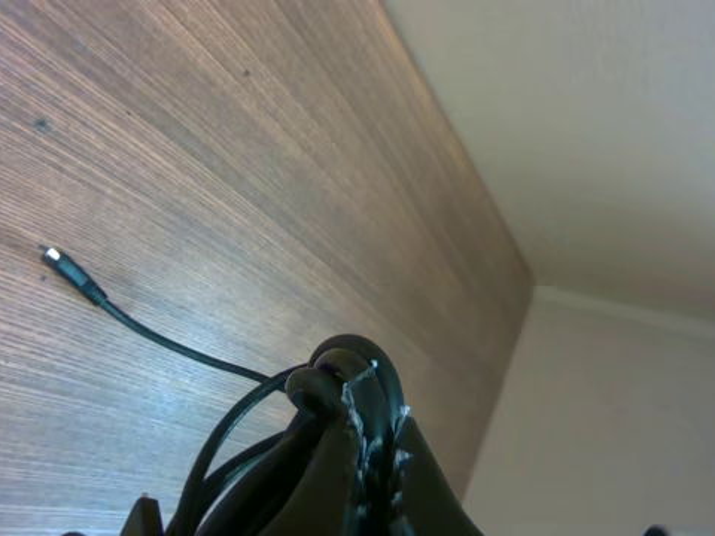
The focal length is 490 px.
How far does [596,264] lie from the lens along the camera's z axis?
754 millimetres

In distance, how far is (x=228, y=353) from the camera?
0.385 metres

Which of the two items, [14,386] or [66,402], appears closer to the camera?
[14,386]

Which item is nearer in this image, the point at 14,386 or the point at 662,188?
the point at 14,386

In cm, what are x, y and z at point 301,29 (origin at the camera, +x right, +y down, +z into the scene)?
(-4.3, -18.8, 38.1)

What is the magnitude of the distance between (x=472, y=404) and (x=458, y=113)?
0.474 meters

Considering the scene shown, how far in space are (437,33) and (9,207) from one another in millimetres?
380

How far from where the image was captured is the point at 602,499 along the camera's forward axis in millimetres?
754

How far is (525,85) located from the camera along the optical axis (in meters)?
0.473

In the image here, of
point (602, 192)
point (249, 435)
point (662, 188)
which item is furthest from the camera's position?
point (602, 192)

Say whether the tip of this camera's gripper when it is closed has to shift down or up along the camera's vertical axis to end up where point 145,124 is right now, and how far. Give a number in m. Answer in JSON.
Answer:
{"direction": "up", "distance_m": 0.123}

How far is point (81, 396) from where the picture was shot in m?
0.303

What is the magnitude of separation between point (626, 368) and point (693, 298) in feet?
0.525

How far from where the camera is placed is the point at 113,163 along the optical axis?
293 mm

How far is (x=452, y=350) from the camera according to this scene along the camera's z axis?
2.275 feet

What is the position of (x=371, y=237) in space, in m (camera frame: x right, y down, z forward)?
(0.015, -0.031, 0.499)

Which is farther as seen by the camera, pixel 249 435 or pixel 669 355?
pixel 669 355

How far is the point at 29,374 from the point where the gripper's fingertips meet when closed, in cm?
26.4

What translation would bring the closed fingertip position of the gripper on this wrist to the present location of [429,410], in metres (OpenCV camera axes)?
(0.099, 0.165, 0.578)

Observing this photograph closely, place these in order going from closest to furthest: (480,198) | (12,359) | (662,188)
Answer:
1. (12,359)
2. (662,188)
3. (480,198)

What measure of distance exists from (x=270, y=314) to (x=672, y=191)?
0.460 m

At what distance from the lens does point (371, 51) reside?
448mm

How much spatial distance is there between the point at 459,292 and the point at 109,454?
47.7cm

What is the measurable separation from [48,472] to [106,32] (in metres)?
0.261

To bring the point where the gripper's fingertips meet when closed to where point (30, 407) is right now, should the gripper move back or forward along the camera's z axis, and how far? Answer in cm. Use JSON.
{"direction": "forward", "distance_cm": 18.7}

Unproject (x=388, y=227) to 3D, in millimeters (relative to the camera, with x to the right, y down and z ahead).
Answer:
(33, -44, 519)

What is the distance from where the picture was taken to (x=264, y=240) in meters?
0.392
